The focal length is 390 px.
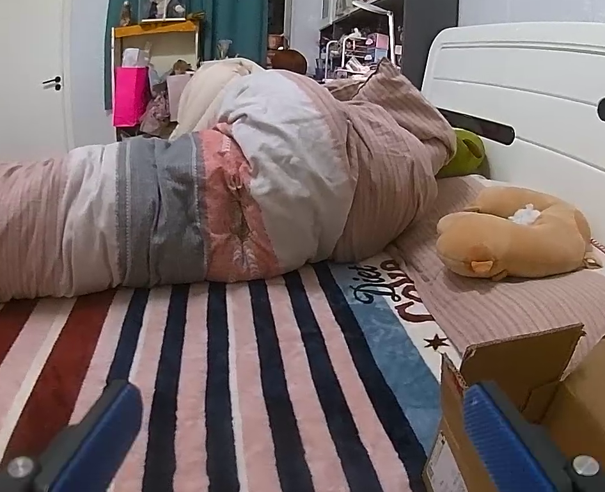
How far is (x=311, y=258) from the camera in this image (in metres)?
0.743

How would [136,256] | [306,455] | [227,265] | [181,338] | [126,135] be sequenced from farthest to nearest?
[126,135]
[227,265]
[136,256]
[181,338]
[306,455]

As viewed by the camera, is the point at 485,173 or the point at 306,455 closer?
the point at 306,455

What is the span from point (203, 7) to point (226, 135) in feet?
7.729

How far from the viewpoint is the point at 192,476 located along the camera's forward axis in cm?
33.0

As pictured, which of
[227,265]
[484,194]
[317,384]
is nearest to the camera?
[317,384]

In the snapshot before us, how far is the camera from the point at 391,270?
0.758 meters

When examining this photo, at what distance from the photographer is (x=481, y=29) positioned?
1.057 metres

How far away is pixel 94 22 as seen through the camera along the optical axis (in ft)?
7.575

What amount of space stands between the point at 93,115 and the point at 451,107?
2.580 m

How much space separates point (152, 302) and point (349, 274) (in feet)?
1.202

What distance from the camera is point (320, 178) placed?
615 mm

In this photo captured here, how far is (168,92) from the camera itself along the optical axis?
235.5 centimetres

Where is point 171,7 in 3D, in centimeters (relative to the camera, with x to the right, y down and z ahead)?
(-90.1, -166.6, 224.8)

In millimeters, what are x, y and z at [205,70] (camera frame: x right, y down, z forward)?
(-528, -970, 1958)

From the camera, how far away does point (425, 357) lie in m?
0.515

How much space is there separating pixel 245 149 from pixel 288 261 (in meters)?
0.209

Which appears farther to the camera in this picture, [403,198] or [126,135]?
[126,135]

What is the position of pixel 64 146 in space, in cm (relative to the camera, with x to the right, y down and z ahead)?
(-188.1, -81.6, 264.3)

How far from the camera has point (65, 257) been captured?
54.9 centimetres

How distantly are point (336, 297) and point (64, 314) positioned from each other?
1.539 feet

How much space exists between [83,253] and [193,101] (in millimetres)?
1503
